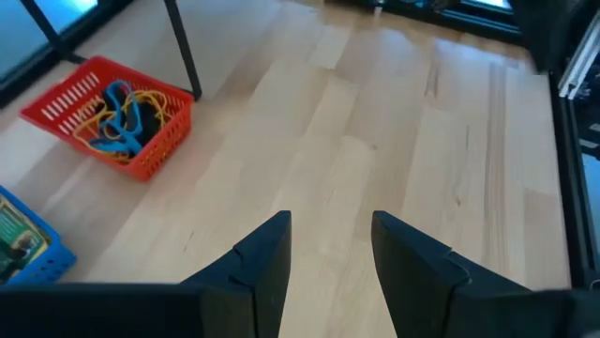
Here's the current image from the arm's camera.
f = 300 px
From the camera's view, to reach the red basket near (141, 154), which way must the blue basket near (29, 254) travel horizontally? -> Right
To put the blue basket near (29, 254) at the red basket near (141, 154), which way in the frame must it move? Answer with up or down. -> Up
